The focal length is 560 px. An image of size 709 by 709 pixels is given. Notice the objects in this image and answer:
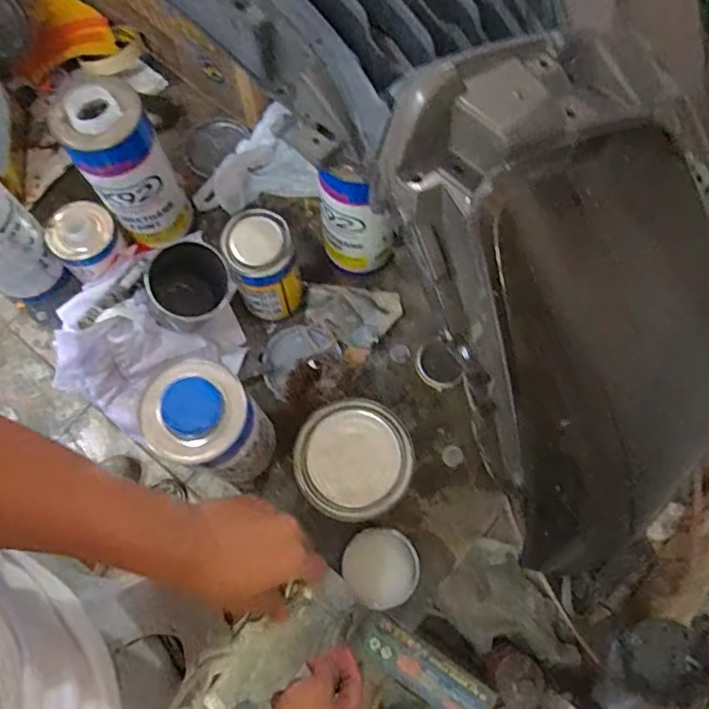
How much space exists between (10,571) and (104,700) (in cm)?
12.2

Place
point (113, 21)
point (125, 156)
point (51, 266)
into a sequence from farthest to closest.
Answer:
point (113, 21) > point (51, 266) > point (125, 156)

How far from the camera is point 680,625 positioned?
40.05 inches

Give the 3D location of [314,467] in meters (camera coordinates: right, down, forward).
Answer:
(-0.035, 0.099, 0.490)

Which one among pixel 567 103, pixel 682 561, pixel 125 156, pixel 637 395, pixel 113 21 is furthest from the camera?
pixel 682 561

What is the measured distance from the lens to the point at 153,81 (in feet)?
2.55

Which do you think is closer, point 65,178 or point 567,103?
point 567,103

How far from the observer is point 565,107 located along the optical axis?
470 millimetres

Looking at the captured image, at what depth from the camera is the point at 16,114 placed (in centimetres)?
72.6

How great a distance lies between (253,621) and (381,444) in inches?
37.27

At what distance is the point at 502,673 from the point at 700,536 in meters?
0.49

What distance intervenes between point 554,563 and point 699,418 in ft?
0.84

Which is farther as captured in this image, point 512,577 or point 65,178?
point 512,577

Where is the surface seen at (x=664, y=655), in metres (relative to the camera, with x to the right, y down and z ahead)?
(0.553, 0.538, 1.003)

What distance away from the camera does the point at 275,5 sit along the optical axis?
46.3 centimetres

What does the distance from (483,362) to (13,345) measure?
1.31m

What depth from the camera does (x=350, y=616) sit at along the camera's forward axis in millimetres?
1233

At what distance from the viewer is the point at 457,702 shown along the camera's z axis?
987 millimetres

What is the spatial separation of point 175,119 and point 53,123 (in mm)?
265

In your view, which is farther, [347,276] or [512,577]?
[512,577]

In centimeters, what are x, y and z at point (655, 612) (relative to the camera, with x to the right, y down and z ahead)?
(57.7, 49.4, 107.5)

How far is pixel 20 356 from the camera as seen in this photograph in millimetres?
1359

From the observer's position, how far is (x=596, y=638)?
121.3 cm
